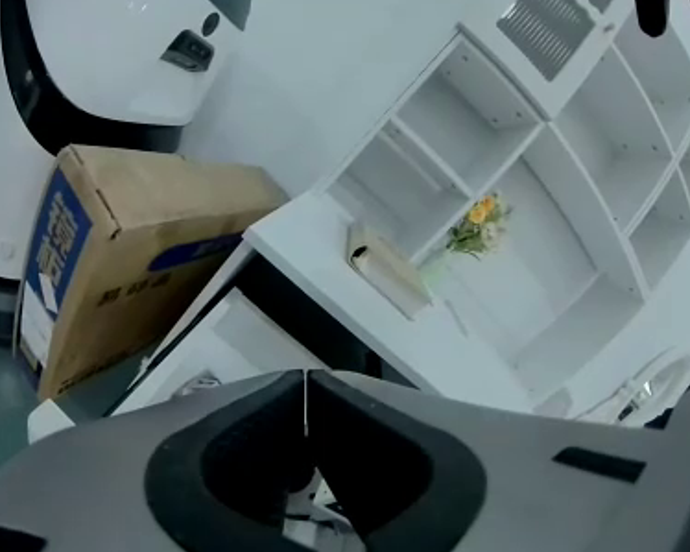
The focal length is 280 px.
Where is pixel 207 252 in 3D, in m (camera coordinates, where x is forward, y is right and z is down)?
(0.509, -0.272, -0.044)

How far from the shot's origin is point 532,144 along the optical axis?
2.258ft

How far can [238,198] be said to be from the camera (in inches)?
20.61

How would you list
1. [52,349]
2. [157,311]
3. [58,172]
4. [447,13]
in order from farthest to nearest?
[447,13] > [157,311] > [52,349] > [58,172]

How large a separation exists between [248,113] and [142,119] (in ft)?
1.386

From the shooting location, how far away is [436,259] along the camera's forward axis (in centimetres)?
83.6

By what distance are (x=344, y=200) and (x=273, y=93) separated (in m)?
0.423

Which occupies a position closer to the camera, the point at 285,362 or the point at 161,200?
the point at 161,200

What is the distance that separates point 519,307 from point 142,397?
46.11 inches

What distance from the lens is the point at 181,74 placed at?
0.443 m

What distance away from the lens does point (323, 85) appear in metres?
0.748

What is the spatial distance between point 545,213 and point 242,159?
41.91 inches

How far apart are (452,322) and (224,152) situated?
2.986 ft

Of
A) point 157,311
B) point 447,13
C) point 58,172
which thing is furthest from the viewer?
point 447,13

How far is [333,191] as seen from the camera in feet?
2.843

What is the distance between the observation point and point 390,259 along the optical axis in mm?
511

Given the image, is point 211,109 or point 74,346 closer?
point 74,346

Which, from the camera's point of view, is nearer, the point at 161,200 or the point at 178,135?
the point at 161,200

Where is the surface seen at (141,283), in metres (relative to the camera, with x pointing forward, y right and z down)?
(0.391, -0.336, 0.021)

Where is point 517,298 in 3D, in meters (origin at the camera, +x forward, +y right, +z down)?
(1.001, 0.652, 0.094)

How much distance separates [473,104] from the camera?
724mm

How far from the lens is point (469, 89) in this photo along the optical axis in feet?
2.179

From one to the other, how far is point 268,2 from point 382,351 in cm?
105.8
